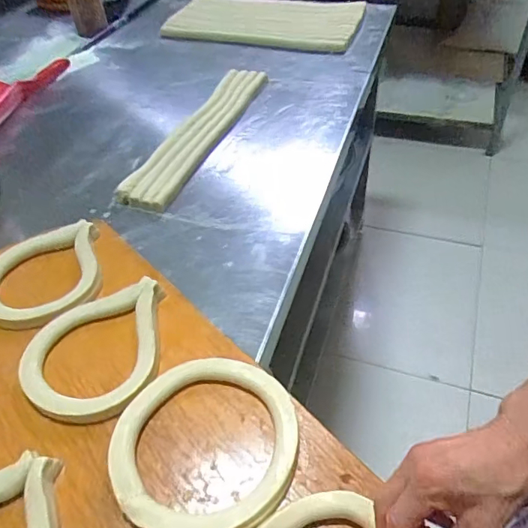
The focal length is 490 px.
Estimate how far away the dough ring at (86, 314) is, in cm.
54.8
